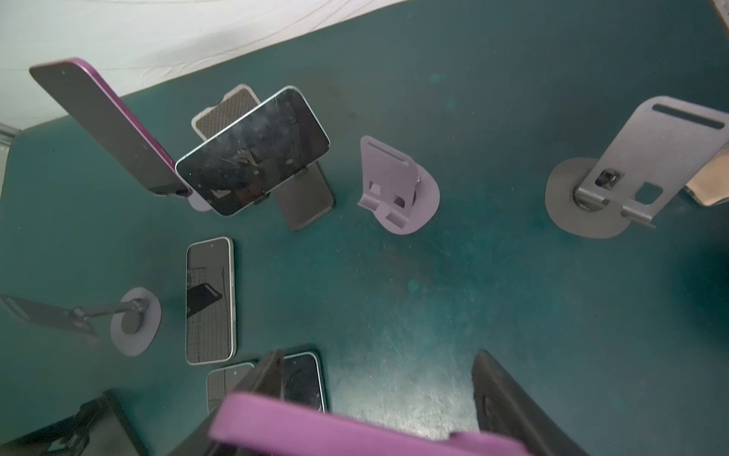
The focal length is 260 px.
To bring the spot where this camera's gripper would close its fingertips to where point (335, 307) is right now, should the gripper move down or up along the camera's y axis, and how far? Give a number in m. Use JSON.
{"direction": "down", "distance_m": 0.049}

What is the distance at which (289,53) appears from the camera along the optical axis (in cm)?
40.6

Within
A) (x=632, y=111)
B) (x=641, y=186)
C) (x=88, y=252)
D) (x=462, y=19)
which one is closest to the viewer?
(x=641, y=186)

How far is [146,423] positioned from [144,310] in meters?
0.134

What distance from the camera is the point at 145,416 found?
33.2 cm

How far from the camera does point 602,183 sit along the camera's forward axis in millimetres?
223

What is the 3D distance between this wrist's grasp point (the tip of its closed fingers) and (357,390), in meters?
0.230

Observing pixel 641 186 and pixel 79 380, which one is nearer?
pixel 641 186

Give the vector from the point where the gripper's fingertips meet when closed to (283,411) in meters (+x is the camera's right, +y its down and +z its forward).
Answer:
(-0.018, -0.015, -0.044)

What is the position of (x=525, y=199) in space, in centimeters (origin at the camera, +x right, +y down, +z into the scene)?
(16.6, -2.1, 28.7)

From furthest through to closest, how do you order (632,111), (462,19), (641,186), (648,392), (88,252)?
(88,252)
(462,19)
(632,111)
(648,392)
(641,186)

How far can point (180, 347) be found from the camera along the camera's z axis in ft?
1.122

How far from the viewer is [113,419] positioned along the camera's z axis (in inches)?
13.05

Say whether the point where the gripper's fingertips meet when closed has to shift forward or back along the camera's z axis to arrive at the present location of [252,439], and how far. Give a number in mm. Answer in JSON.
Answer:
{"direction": "back", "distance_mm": 45}

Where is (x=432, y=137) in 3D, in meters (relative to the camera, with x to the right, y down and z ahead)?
(0.070, -0.098, 0.325)

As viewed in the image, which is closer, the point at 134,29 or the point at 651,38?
the point at 651,38

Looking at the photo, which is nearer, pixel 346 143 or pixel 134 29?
pixel 346 143

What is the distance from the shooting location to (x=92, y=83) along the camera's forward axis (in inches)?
9.14

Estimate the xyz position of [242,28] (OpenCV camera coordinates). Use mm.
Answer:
(-212, -281, 400)

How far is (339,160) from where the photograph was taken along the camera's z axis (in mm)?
347

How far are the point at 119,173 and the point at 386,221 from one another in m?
0.472

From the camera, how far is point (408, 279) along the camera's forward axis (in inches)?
11.66

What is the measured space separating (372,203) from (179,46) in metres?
0.424

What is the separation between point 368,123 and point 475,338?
278 mm

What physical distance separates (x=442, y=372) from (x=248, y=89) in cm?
33.1

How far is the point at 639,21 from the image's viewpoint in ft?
0.983

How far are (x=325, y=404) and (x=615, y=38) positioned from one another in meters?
0.521
